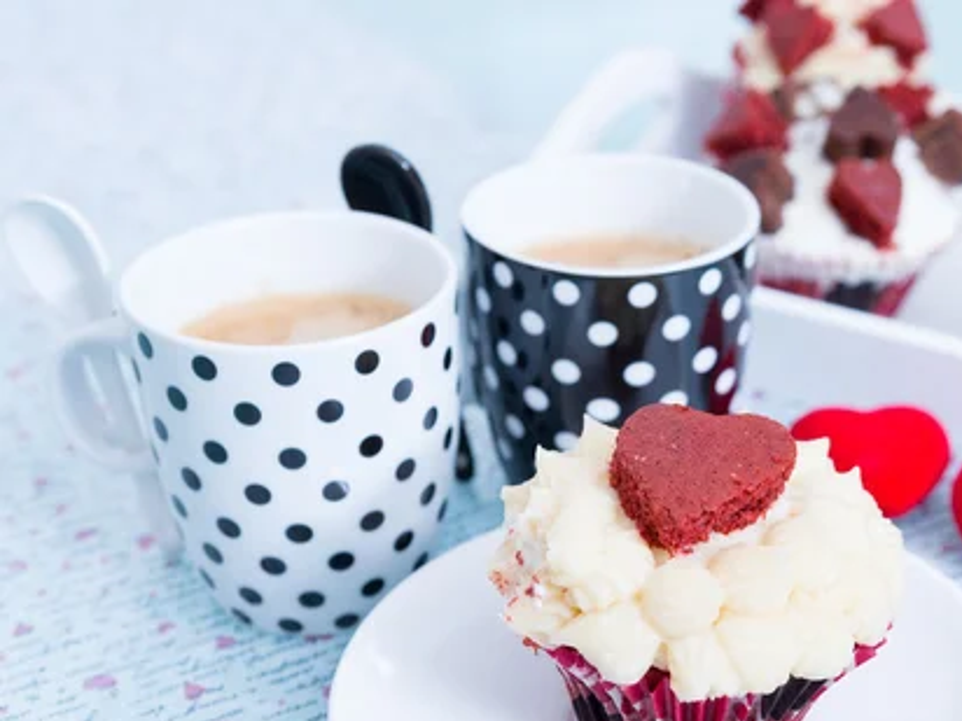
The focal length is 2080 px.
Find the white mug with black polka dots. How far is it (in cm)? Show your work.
Location: (286, 416)
Edges: (229, 220), (351, 626)
Size in pixels = √((351 − 229)² + (626 − 220)²) = 424 px
Real size ≈ 9.1 cm
Distance from the camera = focal length × real size / size in pixels = 2080 × 9.1 / 424 = 44.6 cm
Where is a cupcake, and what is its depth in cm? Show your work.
Location: (696, 586)
Edges: (491, 568), (893, 605)
Size in pixels = √((893 − 491)² + (605 − 568)²) = 404 px
Real size ≈ 7.8 cm
Distance from the camera = focal length × real size / size in pixels = 2080 × 7.8 / 404 = 40.2 cm
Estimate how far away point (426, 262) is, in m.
0.465
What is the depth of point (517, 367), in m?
0.484
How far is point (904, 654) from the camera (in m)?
0.445
